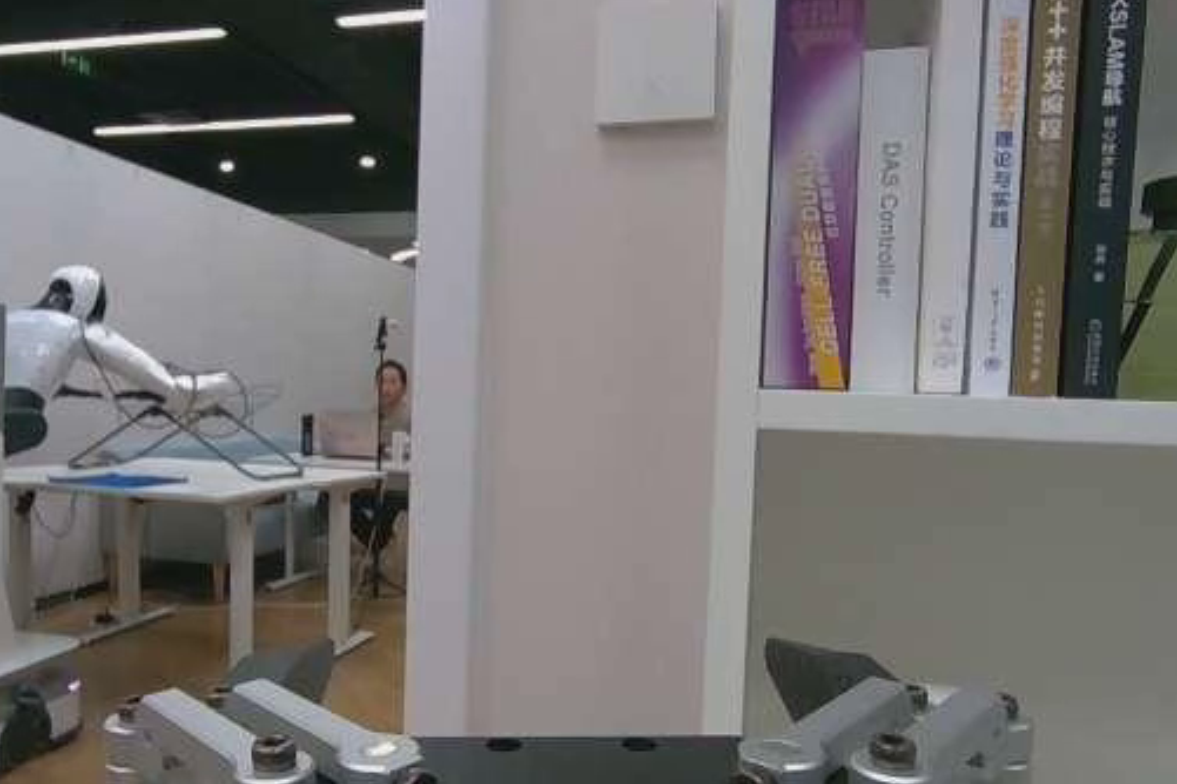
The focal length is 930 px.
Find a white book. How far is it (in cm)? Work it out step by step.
Location: (893, 73)
Edge pixels: (858, 218), (922, 220)
Apparent size = √((922 − 858)² + (220 − 218)²) = 64 px
Actual size ≈ 3.0 cm
Distance from the camera = focal length × actual size ÷ apparent size = 930 × 3.0 ÷ 64 = 43.6 cm
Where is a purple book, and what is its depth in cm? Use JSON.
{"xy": [821, 19], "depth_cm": 45.9}
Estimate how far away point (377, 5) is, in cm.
583.7
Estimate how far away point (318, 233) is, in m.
6.161
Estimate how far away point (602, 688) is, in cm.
70.1
